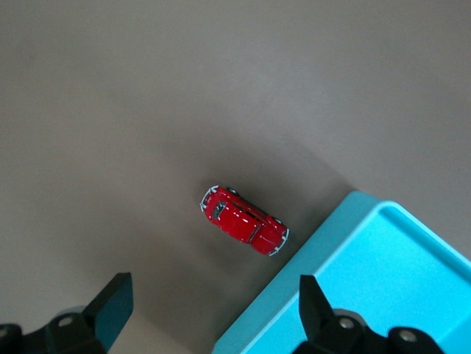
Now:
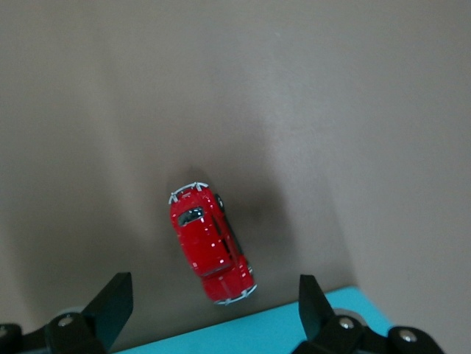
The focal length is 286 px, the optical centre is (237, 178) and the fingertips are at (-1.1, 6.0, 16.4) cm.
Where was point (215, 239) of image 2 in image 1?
[243, 215]
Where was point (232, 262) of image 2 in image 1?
[261, 222]
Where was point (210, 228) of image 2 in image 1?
[236, 210]
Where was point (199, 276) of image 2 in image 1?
[247, 243]
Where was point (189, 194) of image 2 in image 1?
[210, 197]
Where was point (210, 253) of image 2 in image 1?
[246, 226]
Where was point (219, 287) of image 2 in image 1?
[264, 243]
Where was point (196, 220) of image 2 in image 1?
[223, 211]
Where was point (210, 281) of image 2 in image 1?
[256, 242]
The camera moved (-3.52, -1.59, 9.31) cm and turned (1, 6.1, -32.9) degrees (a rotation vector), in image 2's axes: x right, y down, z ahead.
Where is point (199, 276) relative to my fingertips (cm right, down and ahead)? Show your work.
Match in image 1: (247, 243)
Lens distortion: small
With the camera's turn undone = (247, 243) rotated by (-1, -6.1, 32.9) degrees = (179, 235)
Shift in y = 235 − 276 = -41 px
Pixels from centre = 235 − 178 = 57 px
Depth = (focal length × move down − pixels from centre × move ahead) ÷ shift = (286 × (-1.59) − 57 × 9.31) ÷ (-41) = (-454.74 − 530.67) ÷ (-41) = -985.41 ÷ (-41) = 24.0 cm
Right of the camera = (x − centre x) × depth ÷ focal length = (199 − 237) × 24.0 ÷ 286 = -3.2 cm
Down from the camera = (y − centre y) × depth ÷ focal length = (276 − 178) × 24.0 ÷ 286 = 8.2 cm
From the fingertips = (right, down, depth) − fingertips = (-3.2, 8.2, 24.0) − (-1.1, 6.0, 16.4) = (-2.1, 2.2, 7.6) cm
Between the fingers? no
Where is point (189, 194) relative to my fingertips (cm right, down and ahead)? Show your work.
Match in image 1: (210, 197)
Lens distortion: small, but the shift is too small to rely on once the turn is undone
Estimated depth ≈ 25.2 cm
Right of the camera = (x − centre x) × depth ÷ focal length = (189 − 237) × 25.2 ÷ 286 = -4.2 cm
Down from the camera = (y − centre y) × depth ÷ focal length = (194 − 178) × 25.2 ÷ 286 = 1.4 cm
From the fingertips = (right, down, depth) − fingertips = (-4.2, 1.4, 25.2) − (-1.1, 6.0, 16.4) = (-3.1, -4.6, 8.8) cm
Between the fingers? no
